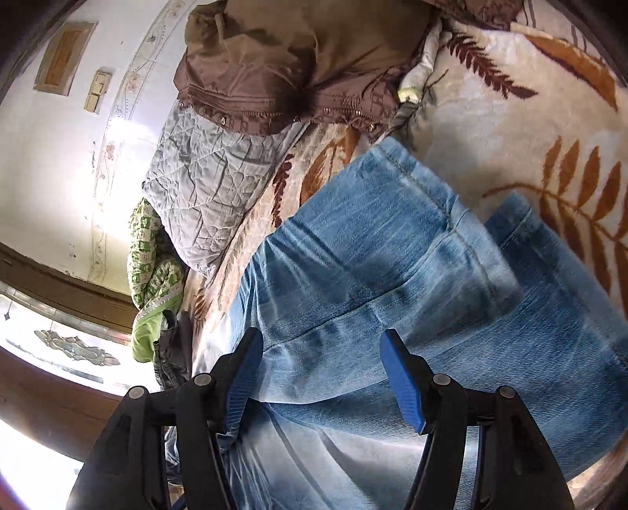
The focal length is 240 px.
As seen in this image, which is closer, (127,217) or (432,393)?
(432,393)

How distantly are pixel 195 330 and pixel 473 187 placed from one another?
64.1 centimetres

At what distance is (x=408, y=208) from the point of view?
0.14m

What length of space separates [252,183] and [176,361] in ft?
1.57

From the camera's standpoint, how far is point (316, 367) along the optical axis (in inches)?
6.30

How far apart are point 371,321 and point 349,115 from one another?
0.837 ft

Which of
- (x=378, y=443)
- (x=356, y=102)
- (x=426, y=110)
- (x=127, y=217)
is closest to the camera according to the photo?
(x=378, y=443)

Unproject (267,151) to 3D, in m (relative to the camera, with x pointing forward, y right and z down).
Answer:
(0.369, -0.085, -0.201)

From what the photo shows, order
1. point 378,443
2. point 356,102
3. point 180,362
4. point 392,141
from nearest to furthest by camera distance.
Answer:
point 378,443
point 392,141
point 356,102
point 180,362

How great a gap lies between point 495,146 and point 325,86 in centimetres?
20.5

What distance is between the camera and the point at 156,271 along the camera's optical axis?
27.20 inches

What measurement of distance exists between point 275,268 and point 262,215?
26.8cm

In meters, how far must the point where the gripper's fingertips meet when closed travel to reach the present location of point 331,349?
0.03

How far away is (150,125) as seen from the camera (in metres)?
0.60

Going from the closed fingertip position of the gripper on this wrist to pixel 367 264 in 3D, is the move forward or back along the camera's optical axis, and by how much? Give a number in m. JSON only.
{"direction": "forward", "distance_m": 0.022}

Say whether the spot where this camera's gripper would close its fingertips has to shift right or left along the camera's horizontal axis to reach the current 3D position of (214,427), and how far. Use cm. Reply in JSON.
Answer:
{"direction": "left", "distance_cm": 3.3}

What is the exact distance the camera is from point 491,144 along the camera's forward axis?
0.420 ft

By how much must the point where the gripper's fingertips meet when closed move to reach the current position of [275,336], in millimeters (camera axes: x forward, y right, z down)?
(34, -31, 10)

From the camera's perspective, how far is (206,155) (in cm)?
37.4

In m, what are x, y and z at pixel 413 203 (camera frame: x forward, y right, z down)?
(0.135, 0.058, -0.041)

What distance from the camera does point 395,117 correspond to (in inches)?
8.35

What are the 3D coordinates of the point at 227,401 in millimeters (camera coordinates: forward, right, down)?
(67, -30, 43)

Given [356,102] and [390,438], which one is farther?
[356,102]

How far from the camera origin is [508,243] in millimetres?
103

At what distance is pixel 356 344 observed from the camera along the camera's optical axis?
147 mm

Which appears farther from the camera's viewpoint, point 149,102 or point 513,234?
point 149,102

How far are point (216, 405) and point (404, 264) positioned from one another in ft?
0.39
